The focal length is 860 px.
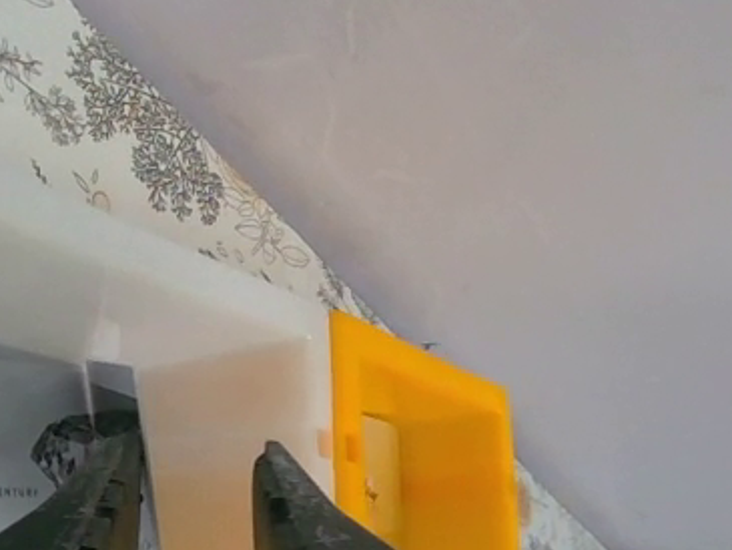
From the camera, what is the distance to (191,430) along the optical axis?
21.3cm

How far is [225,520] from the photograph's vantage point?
0.663ft

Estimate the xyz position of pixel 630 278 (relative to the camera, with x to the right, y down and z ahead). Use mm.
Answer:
(105, 2, 377)

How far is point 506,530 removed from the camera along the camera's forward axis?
0.29m

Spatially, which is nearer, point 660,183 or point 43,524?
point 43,524

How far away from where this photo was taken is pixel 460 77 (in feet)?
0.96

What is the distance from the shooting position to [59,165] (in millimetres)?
249

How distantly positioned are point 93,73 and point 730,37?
0.19 meters

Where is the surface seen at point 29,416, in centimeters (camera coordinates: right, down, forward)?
(-8.2, 3.4, 19.9)

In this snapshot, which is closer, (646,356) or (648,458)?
(646,356)

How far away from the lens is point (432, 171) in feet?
1.09

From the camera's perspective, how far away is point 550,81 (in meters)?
0.29

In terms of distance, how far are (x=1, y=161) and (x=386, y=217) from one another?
16.9 centimetres

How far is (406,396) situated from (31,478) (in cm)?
12.1

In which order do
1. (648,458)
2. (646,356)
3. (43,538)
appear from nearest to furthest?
(43,538), (646,356), (648,458)

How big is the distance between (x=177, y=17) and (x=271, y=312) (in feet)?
0.44

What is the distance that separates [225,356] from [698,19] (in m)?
0.17

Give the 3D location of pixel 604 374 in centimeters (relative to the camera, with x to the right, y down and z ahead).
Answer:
(11.4, 5.0, 44.8)

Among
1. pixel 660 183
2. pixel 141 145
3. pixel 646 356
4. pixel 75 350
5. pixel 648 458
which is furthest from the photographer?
pixel 648 458

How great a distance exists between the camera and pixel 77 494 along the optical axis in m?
0.11

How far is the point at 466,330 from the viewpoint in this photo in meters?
0.43

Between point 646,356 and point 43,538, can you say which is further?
point 646,356

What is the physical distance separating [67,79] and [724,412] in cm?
36.5
